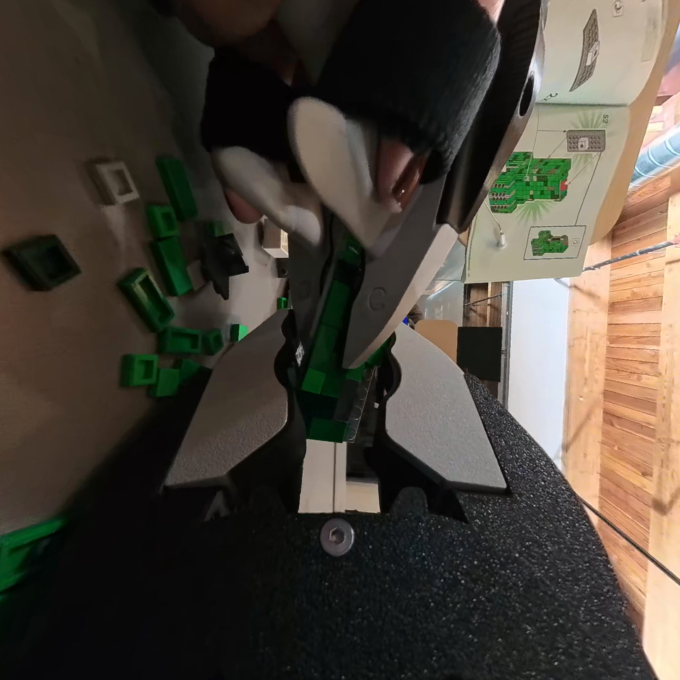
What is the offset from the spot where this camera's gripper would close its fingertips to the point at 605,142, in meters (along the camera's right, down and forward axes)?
(0.311, -0.221, 0.191)

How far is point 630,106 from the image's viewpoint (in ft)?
1.081

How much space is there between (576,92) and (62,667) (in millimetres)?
485

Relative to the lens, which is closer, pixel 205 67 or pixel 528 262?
pixel 205 67

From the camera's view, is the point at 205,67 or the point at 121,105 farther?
the point at 205,67

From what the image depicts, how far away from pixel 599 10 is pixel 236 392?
440mm

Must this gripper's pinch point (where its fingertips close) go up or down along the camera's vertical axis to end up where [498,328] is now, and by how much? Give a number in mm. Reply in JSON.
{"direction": "up", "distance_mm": 48}

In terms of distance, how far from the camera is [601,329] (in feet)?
11.216

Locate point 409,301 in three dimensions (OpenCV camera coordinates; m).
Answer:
(0.023, -0.013, 0.094)

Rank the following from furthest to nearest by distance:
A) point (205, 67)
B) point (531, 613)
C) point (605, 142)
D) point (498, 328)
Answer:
point (498, 328)
point (605, 142)
point (205, 67)
point (531, 613)

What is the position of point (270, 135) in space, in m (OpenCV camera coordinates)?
(-0.021, -0.060, 0.084)

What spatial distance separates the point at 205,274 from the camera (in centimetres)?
9.9

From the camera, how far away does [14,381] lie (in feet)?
0.165

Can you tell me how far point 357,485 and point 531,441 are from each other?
14.308ft

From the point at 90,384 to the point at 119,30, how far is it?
3.27 inches

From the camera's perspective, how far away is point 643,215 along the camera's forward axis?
9.588 ft

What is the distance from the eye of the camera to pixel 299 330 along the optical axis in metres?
0.117

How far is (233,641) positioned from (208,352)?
83mm

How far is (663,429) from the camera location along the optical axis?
236.6 cm

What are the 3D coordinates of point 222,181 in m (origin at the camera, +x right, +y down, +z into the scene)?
(-0.035, -0.047, 0.084)

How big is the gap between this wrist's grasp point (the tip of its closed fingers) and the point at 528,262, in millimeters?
362

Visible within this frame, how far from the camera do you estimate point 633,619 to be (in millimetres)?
2787

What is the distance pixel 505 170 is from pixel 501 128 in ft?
1.059

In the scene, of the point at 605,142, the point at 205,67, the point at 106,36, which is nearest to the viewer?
the point at 106,36

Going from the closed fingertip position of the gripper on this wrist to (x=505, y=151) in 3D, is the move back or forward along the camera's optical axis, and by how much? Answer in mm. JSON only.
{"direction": "back", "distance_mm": 60}

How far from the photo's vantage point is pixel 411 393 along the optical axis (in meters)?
0.084
